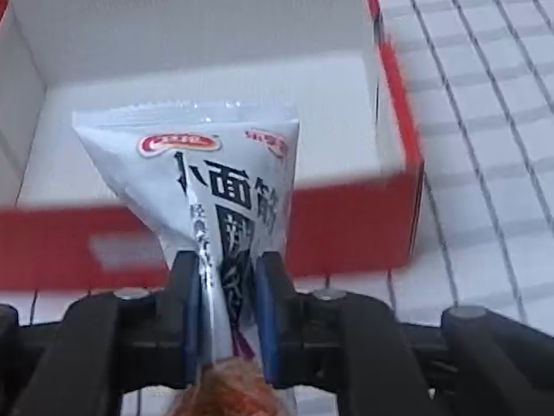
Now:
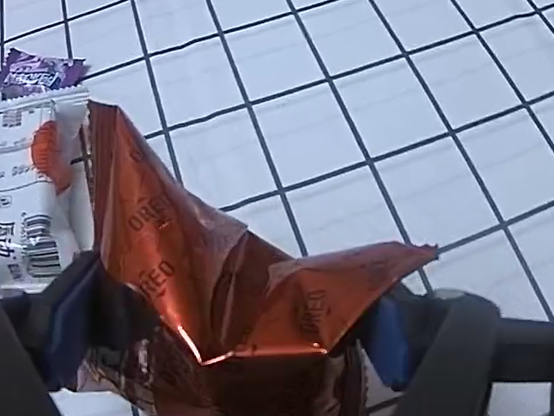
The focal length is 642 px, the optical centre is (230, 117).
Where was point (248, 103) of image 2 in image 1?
out of view
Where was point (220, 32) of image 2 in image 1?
out of view
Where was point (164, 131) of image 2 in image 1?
out of view
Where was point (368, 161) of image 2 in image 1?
out of view
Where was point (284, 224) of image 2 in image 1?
out of view
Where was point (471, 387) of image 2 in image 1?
on the gripper
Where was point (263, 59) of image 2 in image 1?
out of view
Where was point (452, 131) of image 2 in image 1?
out of view
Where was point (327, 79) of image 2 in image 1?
out of view
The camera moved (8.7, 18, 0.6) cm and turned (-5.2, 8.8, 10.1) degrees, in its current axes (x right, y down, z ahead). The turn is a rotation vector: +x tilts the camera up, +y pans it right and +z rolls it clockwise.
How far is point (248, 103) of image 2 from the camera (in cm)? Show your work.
Same point in image 1: out of view, so can't triangulate
Estimated depth ~ 28.0 cm
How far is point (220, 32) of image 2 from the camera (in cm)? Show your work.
Same point in image 1: out of view, so can't triangulate
Estimated depth ~ 30.8 cm
